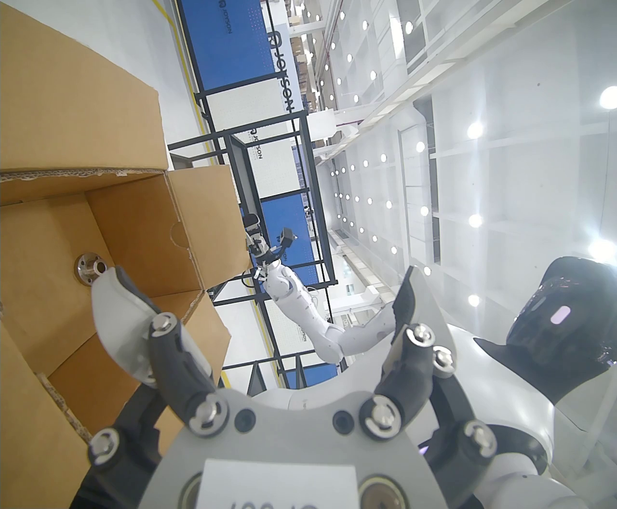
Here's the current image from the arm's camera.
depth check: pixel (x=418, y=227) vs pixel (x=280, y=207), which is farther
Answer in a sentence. Measured from the camera, the farther of pixel (x=418, y=227) and pixel (x=280, y=207) is pixel (x=418, y=227).
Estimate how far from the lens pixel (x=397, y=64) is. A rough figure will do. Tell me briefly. The image puts pixel (x=397, y=64) at a depth of 4.8 metres.
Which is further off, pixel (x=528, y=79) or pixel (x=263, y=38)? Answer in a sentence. Between pixel (x=528, y=79) and pixel (x=263, y=38), the one lying at greater depth is pixel (x=528, y=79).
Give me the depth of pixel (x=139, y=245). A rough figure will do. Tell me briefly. The depth of pixel (x=139, y=245) is 0.4 metres.
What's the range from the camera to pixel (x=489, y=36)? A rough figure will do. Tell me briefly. The range from the camera to pixel (x=489, y=36) is 3.4 metres.
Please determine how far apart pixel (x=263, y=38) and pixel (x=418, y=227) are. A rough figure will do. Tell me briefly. Pixel (x=263, y=38) and pixel (x=418, y=227) are 5.3 metres apart.
